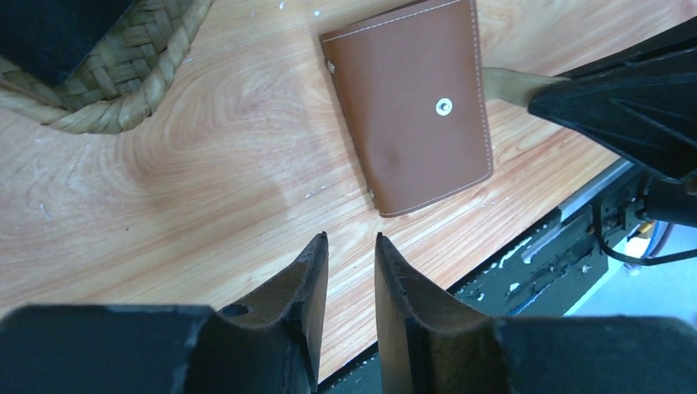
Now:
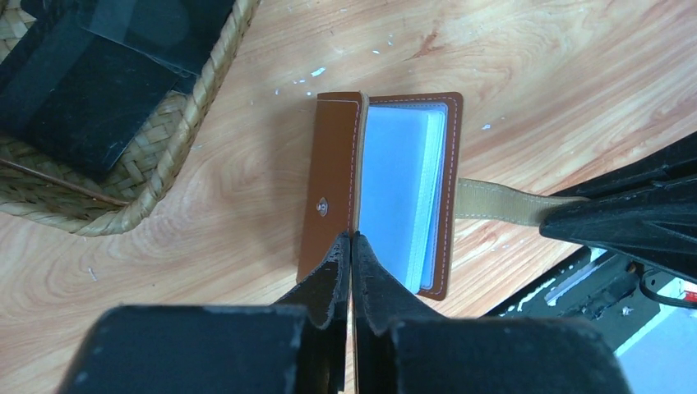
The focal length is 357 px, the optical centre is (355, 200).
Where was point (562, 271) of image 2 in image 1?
[538, 230]
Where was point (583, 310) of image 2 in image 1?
[552, 268]
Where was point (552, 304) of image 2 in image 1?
[527, 261]
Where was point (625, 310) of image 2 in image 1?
[585, 268]
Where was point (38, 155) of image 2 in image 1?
out of view
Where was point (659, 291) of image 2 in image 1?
[614, 248]
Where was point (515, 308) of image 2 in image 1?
[497, 265]
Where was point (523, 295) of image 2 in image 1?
[504, 252]
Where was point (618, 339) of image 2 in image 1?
[576, 295]
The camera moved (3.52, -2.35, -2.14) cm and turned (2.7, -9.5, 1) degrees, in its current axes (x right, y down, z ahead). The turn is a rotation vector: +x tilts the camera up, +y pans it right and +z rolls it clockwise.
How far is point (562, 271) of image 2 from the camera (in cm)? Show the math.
In image 1: (538, 230)
Lens distortion: small
Without the rotation = (538, 230) rotated by (-2.7, 9.5, -1) degrees = (623, 247)
Parallax in x = 623 - 562 = 61 px
Pixels from centre = 623 - 355 = 268 px
Depth = (focal length * move right - pixels from centre * move ahead) / parallax = (357 * 3.52 - 268 * (-2.14)) / 61 = (1256.64 - (-573.52)) / 61 = 1830.16 / 61 = 30.0 cm
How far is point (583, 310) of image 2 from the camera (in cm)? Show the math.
In image 1: (552, 268)
Lens distortion: small
Without the rotation = (552, 268) rotated by (-2.7, 9.5, -1) degrees = (642, 290)
Parallax in x = 642 - 583 = 59 px
Pixels from centre = 642 - 355 = 287 px
Depth = (focal length * move right - pixels from centre * move ahead) / parallax = (357 * 3.52 - 287 * (-2.14)) / 59 = (1256.64 - (-614.18)) / 59 = 1870.82 / 59 = 31.7 cm
